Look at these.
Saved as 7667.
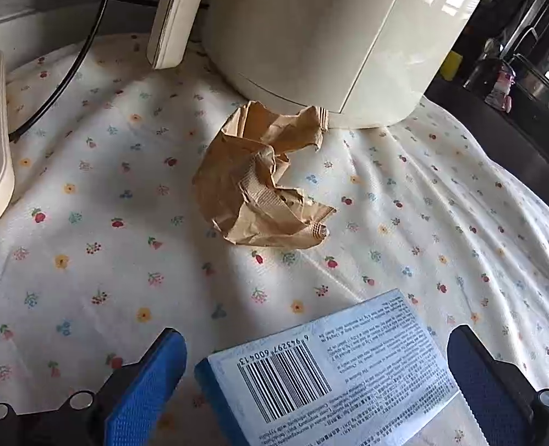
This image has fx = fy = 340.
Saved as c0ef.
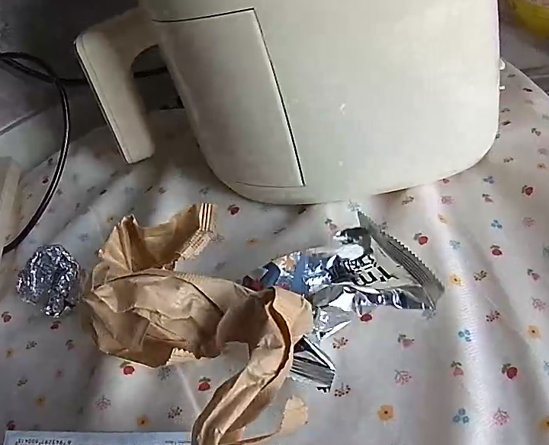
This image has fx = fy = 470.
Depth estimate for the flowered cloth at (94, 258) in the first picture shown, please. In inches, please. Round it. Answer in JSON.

{"result_in": 6}

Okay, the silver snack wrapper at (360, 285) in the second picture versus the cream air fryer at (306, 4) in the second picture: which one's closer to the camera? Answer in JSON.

{"result": "cream air fryer"}

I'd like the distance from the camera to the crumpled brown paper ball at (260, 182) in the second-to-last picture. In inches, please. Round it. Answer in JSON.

{"result_in": 6}

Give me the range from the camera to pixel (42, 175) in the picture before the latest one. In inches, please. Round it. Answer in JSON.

{"result_in": 6}

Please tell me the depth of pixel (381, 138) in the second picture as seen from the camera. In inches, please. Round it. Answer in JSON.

{"result_in": 10}

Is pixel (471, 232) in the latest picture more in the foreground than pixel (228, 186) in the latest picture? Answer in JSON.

{"result": true}

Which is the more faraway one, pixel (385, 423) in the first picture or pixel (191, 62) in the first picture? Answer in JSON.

{"result": "pixel (191, 62) in the first picture"}

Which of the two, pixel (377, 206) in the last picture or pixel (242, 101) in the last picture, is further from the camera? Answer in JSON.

{"result": "pixel (377, 206) in the last picture"}

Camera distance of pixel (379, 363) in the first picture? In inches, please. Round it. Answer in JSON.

{"result_in": 5}

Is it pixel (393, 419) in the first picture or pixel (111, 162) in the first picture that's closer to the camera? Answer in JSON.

{"result": "pixel (393, 419) in the first picture"}

